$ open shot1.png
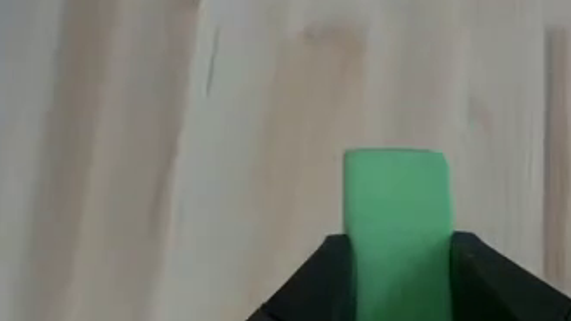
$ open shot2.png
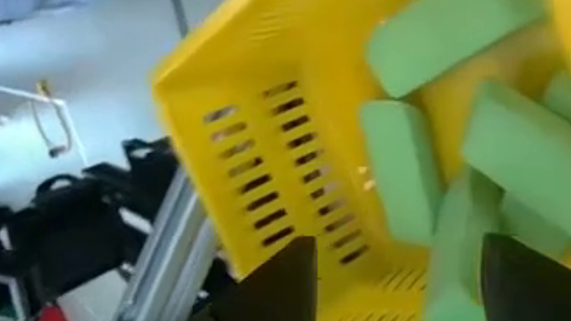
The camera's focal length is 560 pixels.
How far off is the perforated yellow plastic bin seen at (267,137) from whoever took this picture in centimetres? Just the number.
21.4
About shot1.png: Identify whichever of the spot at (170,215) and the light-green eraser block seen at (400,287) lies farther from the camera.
spot at (170,215)
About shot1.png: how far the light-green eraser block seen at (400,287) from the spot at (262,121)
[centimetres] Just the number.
19.3
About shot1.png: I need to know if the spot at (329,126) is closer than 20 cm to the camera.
No
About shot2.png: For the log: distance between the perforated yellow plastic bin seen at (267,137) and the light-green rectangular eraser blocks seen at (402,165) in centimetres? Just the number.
5.5
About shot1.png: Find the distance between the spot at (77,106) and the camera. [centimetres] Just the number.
29.9
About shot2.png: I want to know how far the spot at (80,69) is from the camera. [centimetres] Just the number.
245.8
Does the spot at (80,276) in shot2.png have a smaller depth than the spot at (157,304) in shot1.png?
No
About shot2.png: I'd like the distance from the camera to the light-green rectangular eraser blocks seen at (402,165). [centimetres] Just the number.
18.3
